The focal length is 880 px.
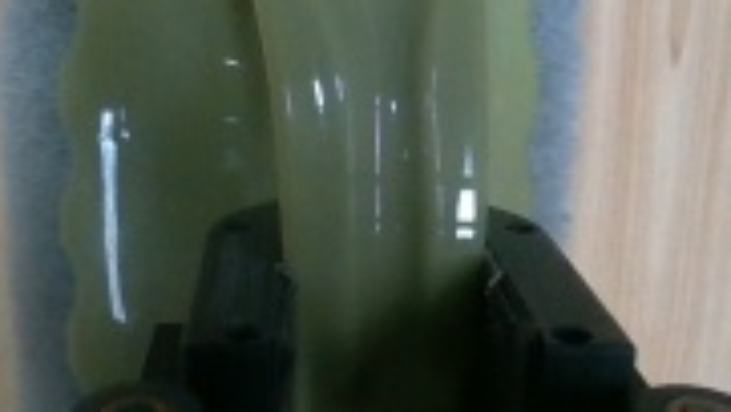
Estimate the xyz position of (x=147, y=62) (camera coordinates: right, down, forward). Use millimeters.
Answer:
(-26, -17, 101)

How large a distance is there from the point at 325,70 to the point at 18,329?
88 mm

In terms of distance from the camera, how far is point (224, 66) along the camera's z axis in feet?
0.319

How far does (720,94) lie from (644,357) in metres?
0.069

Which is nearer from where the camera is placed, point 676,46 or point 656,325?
point 676,46

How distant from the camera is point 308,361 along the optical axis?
88 mm

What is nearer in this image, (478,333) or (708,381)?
(478,333)

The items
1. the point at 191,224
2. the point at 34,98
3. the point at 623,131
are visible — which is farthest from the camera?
the point at 623,131

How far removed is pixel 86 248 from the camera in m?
0.117

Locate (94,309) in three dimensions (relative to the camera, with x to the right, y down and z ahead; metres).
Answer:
(-0.038, 0.015, 0.121)

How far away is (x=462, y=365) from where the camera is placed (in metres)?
0.092

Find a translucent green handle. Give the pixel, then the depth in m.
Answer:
(317, 123), 0.086 m

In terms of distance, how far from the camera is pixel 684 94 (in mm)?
220

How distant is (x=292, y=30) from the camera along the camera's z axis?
8.6 cm

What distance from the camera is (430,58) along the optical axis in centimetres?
8.8

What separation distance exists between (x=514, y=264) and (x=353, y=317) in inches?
0.70

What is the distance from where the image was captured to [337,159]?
0.086m

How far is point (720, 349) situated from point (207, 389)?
21.1cm
